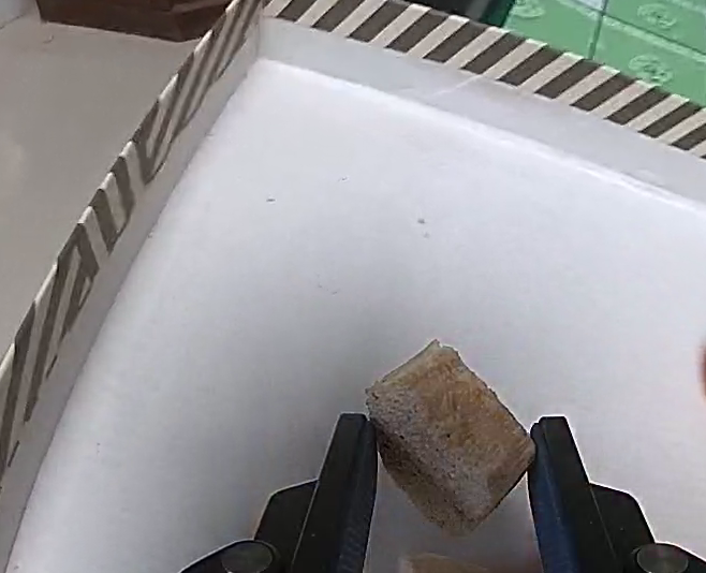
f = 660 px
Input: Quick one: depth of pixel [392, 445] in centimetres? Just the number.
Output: 11.4
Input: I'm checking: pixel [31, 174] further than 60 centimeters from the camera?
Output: yes
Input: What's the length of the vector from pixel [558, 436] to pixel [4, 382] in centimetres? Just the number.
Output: 10.5
